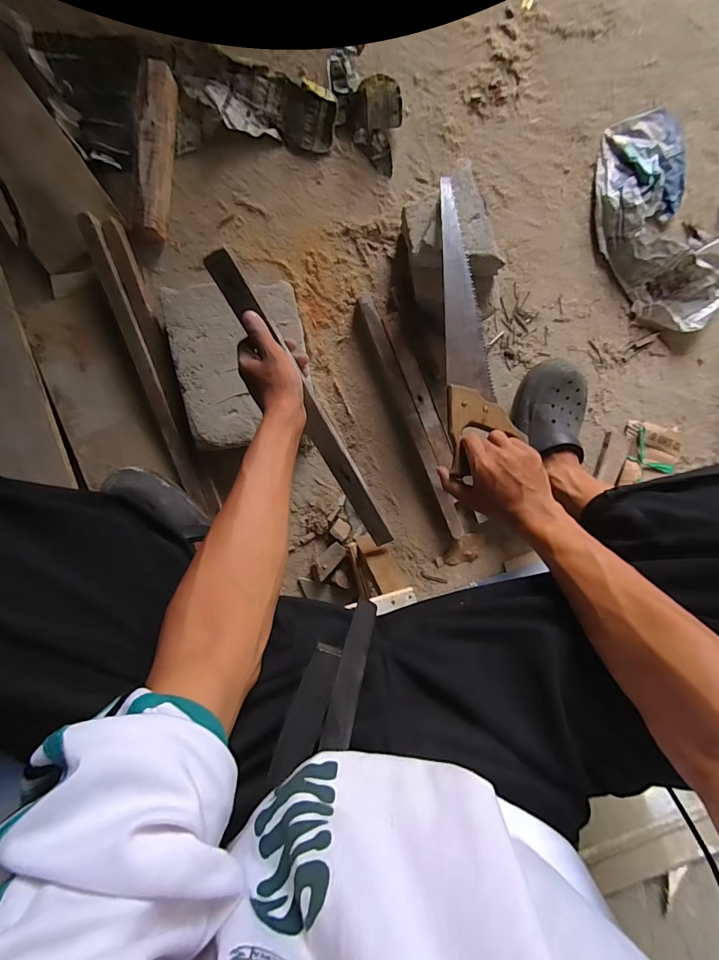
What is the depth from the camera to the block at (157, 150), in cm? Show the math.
Opposite edges: (157, 59), (154, 243)
Physical size across the line of sight ≈ 28.9 cm
Size in pixels = √((157 − 154)² + (243 − 59)²) = 184 px
Focal length ≈ 400 px
Distance = focal length × physical size / size in pixels = 400 × 28.9 / 184 = 62.8 cm
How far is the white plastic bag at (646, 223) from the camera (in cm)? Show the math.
Opposite edges: (616, 123), (692, 334)
Physical size across the line of sight ≈ 39.4 cm
Size in pixels = √((692 − 616)² + (334 − 123)²) = 224 px
Distance = focal length × physical size / size in pixels = 400 × 39.4 / 224 = 70.4 cm
